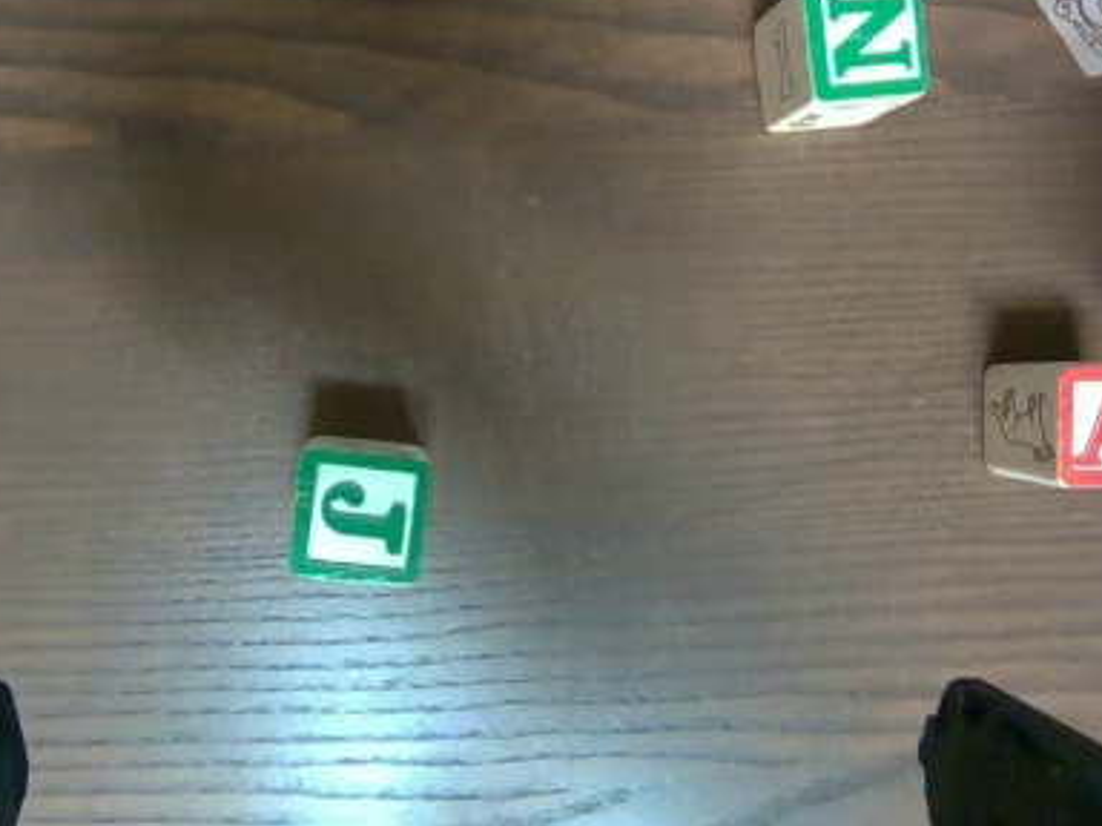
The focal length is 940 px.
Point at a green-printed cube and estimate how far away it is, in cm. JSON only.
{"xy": [360, 506], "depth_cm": 21.1}
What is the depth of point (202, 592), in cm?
23.9
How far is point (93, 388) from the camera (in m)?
0.234
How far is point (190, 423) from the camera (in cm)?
23.7
